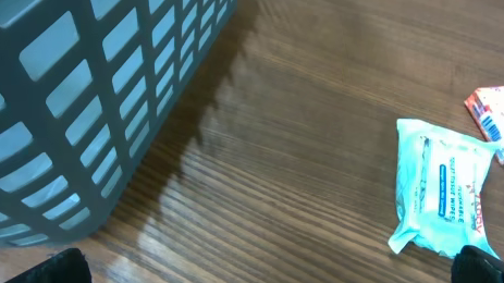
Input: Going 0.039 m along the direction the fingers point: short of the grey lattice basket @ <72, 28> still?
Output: yes
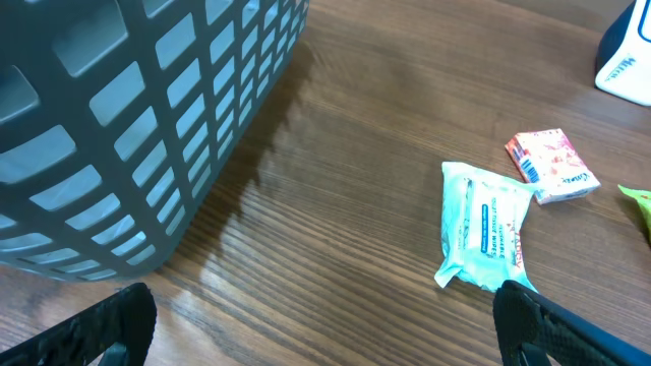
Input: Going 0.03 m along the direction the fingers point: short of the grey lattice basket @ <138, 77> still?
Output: yes
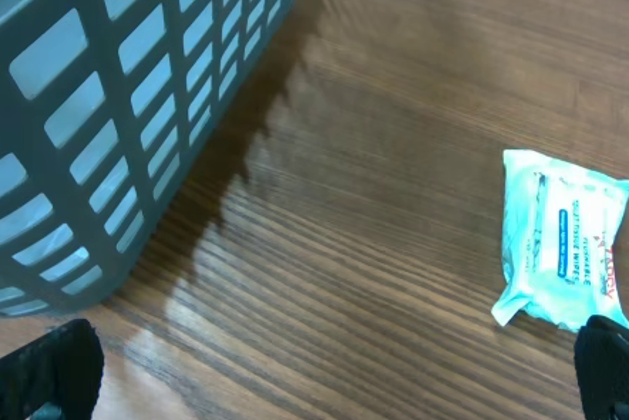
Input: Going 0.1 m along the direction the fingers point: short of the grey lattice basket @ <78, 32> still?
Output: no
